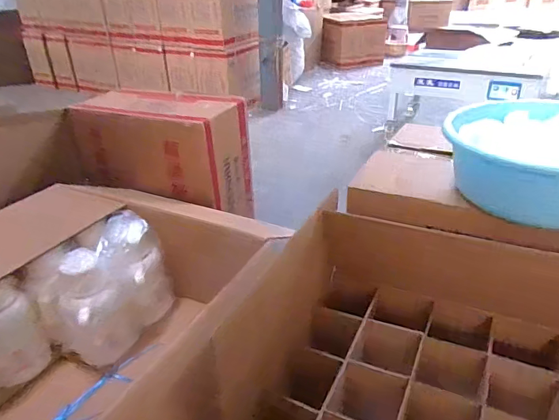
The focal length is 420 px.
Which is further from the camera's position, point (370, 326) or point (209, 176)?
point (209, 176)

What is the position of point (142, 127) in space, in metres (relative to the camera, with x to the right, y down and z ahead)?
(-0.402, -0.243, 1.231)

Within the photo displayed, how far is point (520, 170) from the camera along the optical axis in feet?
2.367

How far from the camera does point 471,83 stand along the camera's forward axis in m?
2.485

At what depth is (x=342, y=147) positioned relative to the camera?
2569mm

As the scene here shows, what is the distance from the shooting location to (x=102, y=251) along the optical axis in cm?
86.1

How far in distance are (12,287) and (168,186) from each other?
1.803ft

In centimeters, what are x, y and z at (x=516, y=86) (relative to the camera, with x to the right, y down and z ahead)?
(122.9, -63.9, 217.8)

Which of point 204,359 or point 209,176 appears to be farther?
point 209,176

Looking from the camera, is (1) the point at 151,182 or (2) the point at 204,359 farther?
(1) the point at 151,182

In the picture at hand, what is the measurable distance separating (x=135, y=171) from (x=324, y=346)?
2.694ft

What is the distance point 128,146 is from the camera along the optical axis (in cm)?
129.7

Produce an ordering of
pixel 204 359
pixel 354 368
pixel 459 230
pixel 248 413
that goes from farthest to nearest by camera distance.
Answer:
pixel 459 230 > pixel 354 368 > pixel 248 413 > pixel 204 359

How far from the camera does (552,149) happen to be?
29.89 inches

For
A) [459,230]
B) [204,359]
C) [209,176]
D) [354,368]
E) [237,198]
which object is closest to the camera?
[204,359]

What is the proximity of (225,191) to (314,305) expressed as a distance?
1.897ft

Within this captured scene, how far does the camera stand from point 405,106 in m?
2.782

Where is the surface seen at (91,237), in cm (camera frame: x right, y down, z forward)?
(-41.1, 6.0, 91.9)

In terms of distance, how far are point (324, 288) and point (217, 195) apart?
1.748ft

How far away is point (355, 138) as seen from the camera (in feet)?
8.425

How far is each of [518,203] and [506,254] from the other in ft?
0.486

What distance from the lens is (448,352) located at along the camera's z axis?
77.9 centimetres

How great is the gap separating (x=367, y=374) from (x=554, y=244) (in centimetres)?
43.3
